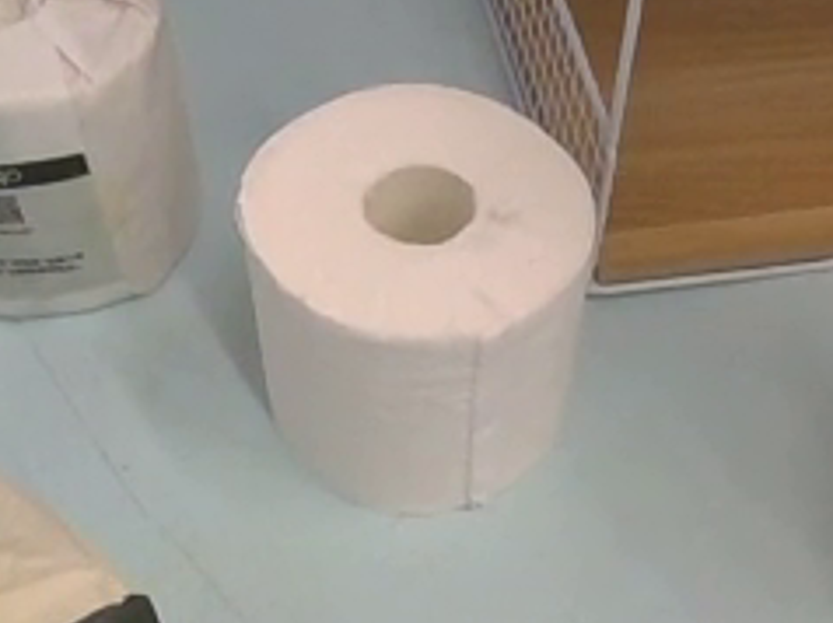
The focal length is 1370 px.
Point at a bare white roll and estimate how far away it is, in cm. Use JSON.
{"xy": [421, 229], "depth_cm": 45.6}
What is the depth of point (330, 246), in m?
0.421
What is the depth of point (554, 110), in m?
0.590
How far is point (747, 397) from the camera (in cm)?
53.2
